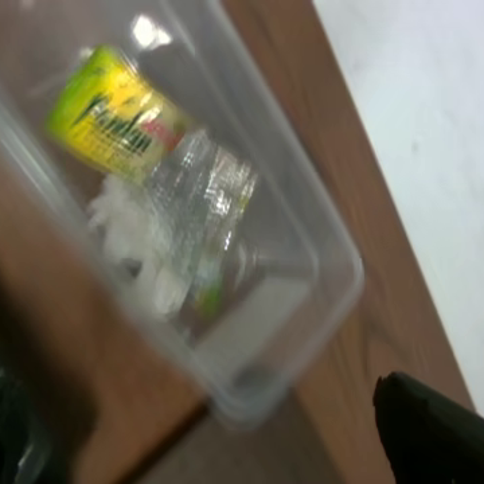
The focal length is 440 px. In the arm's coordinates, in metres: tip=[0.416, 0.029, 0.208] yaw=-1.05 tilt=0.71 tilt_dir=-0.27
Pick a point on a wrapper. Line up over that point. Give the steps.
Wrapper: at (117, 128)
Spot straight below the gripper: (22, 298)
Gap right in the image ≈ 0.039 m
Gap up in the image ≈ 0.101 m
Image right, in the arm's axes = (cos(yaw), sin(yaw)) = (cos(-1.05), sin(-1.05)) = (0.498, -0.867)
Image up, in the arm's axes = (-sin(yaw), cos(yaw)) = (0.867, 0.498)
Move = gap right * image right + gap up * image up = 0.039 * (0.498, -0.867) + 0.101 * (0.867, 0.498) = (0.107, 0.016) m
Target = tip + move = (0.416, 0.029) + (0.107, 0.016) = (0.523, 0.045) m
Distance to move = sqrt(0.107^2 + 0.016^2) = 0.108 m
Already lined up (within 0.02 m)? 0.108 >= 0.02, so no
